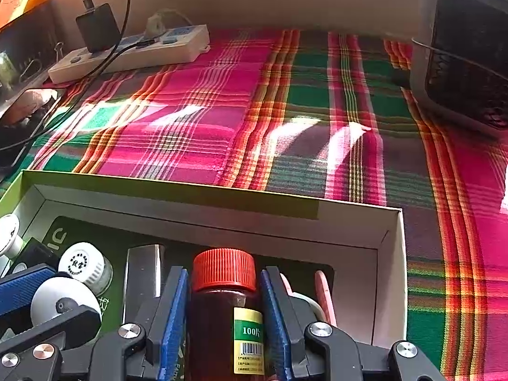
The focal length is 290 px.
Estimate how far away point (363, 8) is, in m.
0.287
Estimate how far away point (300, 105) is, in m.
0.226
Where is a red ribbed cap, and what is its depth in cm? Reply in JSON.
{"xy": [224, 270], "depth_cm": 11.1}
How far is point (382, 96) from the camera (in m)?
0.222
